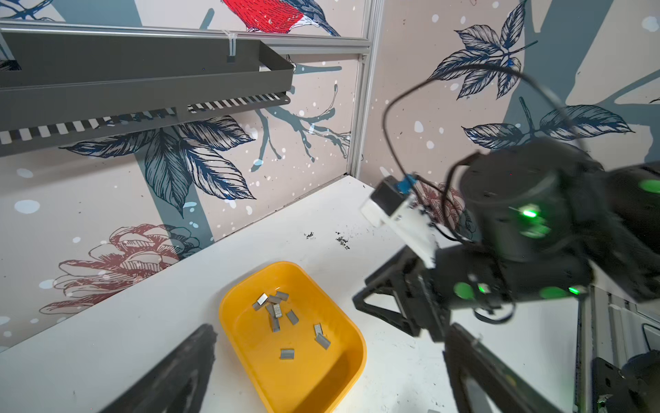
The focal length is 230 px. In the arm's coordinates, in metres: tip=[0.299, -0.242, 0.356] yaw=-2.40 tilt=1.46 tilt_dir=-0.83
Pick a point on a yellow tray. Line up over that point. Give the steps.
Yellow tray: pixel (303, 384)
Where the gripper would land: below the picture
Error right in the picture ≈ -0.021 m
Error up in the picture ≈ 0.112 m
Picture right, in the arm's axes = (cos(yaw), sin(yaw)) = (cos(-2.40), sin(-2.40)) = (-0.737, -0.675)
Picture up, in the arm's axes = (-sin(yaw), cos(yaw)) = (0.675, -0.737)
Move = error right * picture right + error up * picture up = -0.021 * (-0.737, -0.675) + 0.112 * (0.675, -0.737) = (0.091, -0.068) m
New position = tip + move = (0.299, -0.242) + (0.091, -0.068) = (0.390, -0.310) m
Length of the move = sqrt(0.091^2 + (-0.068)^2) = 0.114 m
Lined up before the move (within 0.02 m)? 0.114 >= 0.02, so no
